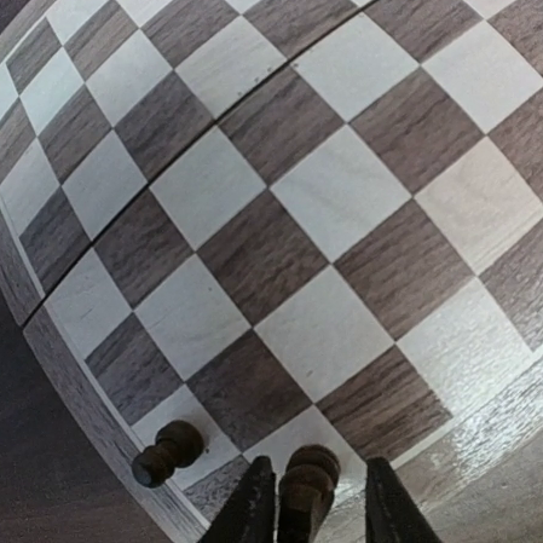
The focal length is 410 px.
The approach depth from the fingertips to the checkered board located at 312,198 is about 5.3 centimetres.
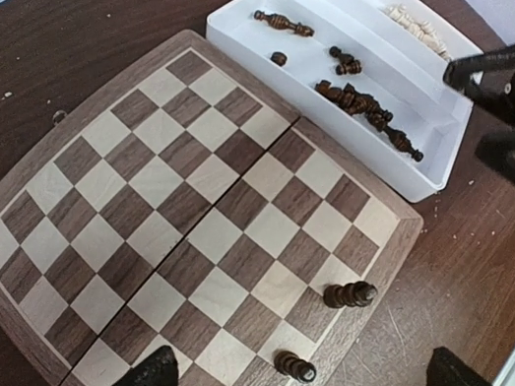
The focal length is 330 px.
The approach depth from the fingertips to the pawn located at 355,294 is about 8.7 centimetres.
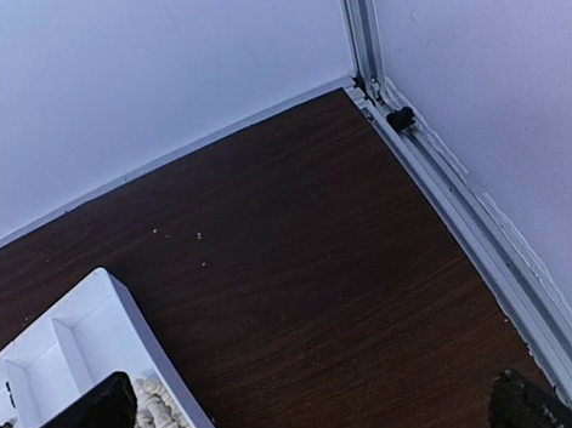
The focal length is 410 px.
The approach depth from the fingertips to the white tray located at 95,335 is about 20.0 centimetres.
